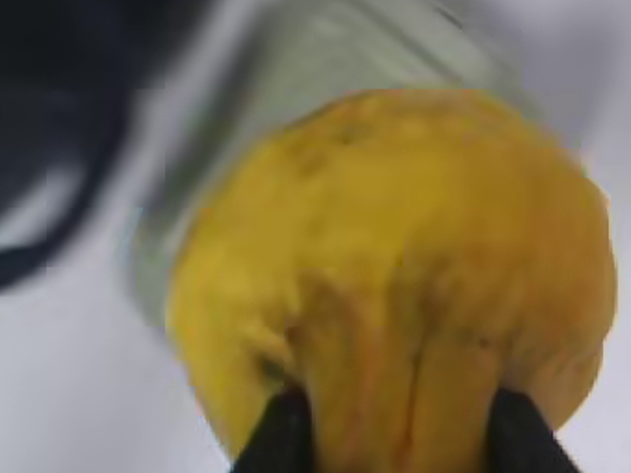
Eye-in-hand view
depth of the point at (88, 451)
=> ~38.3 centimetres.
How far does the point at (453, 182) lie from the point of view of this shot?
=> ~11.7 centimetres.
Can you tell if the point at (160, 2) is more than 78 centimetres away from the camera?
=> No.
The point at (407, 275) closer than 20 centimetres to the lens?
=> Yes.
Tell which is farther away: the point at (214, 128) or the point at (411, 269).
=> The point at (214, 128).
